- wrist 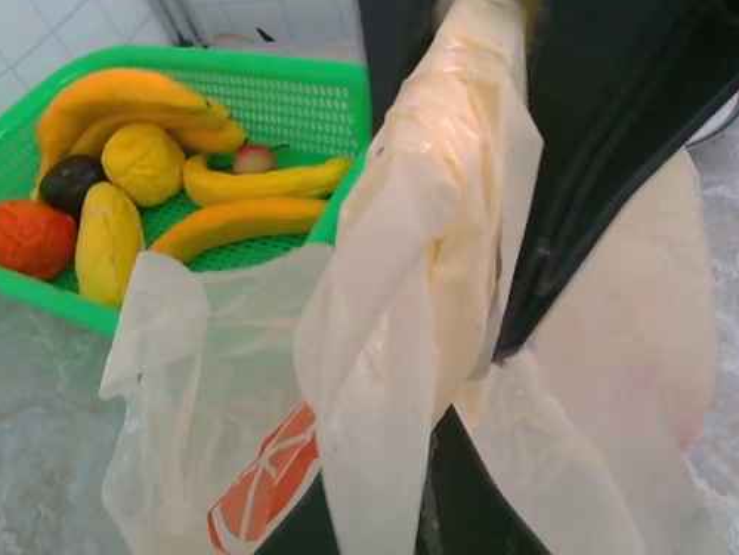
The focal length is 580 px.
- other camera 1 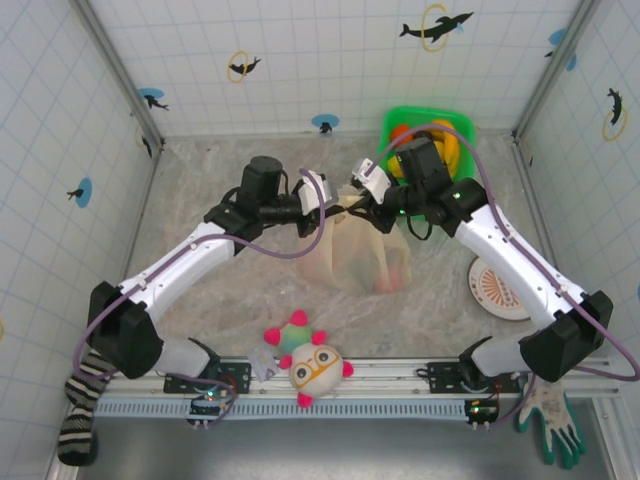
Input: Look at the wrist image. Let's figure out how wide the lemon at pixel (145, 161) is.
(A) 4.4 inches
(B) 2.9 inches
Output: B
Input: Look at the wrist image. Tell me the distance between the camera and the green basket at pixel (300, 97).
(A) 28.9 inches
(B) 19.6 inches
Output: B
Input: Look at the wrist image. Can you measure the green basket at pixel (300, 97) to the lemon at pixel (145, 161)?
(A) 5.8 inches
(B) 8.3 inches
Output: A
